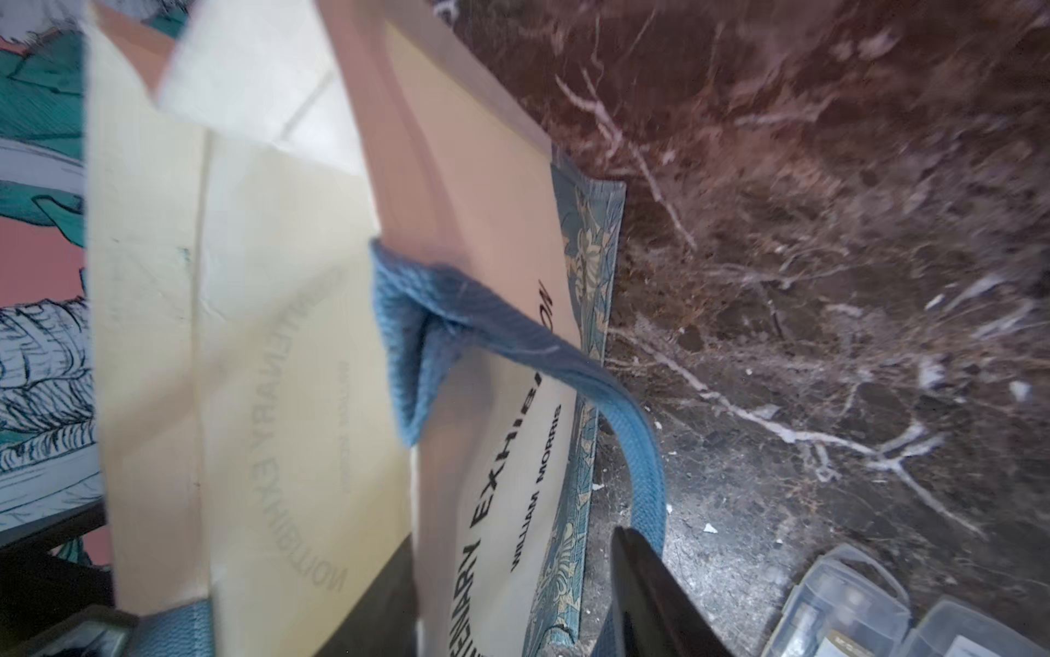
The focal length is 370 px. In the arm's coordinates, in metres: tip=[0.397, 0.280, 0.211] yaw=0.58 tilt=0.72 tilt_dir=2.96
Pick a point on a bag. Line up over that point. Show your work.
Bag: pixel (235, 338)
Spot straight below the gripper: (670, 417)
Error right in the image: about -0.184 m
Error up in the image: about 0.049 m
Image right, in the arm's axes = (cos(yaw), sin(yaw)) = (cos(0.58), sin(0.58)) = (0.836, 0.548)
Image up, in the arm's axes = (-sin(yaw), cos(yaw)) = (-0.548, 0.836)
Move = error right * image right + error up * image up = -0.184 * (0.836, 0.548) + 0.049 * (-0.548, 0.836) = (-0.181, -0.060) m
New position = tip + move = (0.397, 0.280) + (-0.181, -0.060) = (0.216, 0.220) m
Distance to move = sqrt((-0.181)^2 + (-0.060)^2) = 0.191 m
Lined up before the move (within 0.02 m)? 0.191 >= 0.02, so no
